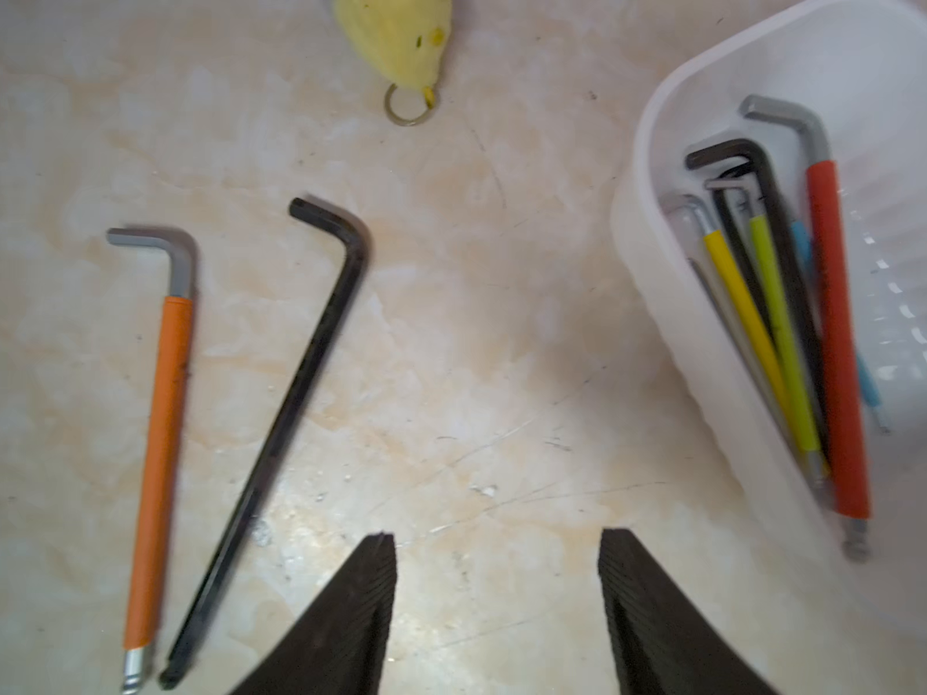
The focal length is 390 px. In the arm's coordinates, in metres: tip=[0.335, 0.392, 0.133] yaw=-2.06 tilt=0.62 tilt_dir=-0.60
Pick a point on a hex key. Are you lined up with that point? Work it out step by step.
Hex key: pixel (306, 211)
Going straight down, the gripper lands at: (474, 480)
Offset right in the image: about -0.091 m
Offset up in the image: about 0.131 m
Image right, in the arm's axes = (cos(yaw), sin(yaw)) = (cos(-2.06), sin(-2.06)) = (-0.470, -0.883)
Image up, in the arm's axes = (-sin(yaw), cos(yaw)) = (0.883, -0.470)
Move = offset right * image right + offset up * image up = -0.091 * (-0.470, -0.883) + 0.131 * (0.883, -0.470) = (0.158, 0.019) m
Goal = tip + move = (0.335, 0.392) + (0.158, 0.019) = (0.493, 0.411) m
Distance to move = sqrt(0.158^2 + 0.019^2) = 0.159 m
Lined up (within 0.02 m)? 0.159 >= 0.02, so no
